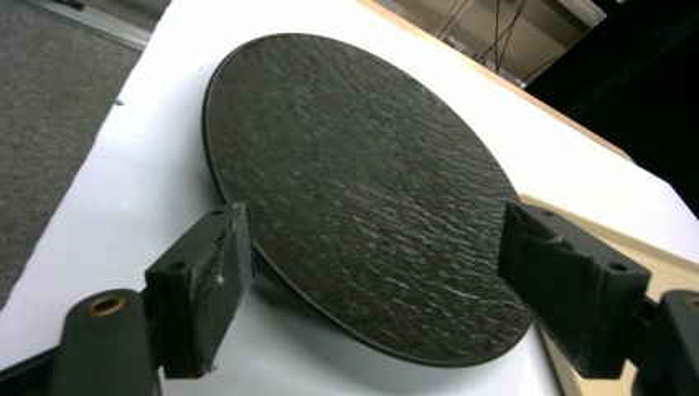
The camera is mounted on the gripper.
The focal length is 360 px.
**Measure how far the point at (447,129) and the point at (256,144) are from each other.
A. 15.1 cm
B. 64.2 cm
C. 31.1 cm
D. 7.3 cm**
A

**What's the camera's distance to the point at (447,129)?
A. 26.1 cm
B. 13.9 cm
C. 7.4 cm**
A

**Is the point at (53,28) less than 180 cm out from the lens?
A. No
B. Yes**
B

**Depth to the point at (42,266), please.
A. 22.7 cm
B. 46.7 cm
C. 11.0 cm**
C

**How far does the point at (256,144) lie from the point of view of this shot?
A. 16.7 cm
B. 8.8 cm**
A

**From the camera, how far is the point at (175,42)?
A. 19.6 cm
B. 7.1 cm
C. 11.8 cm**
A

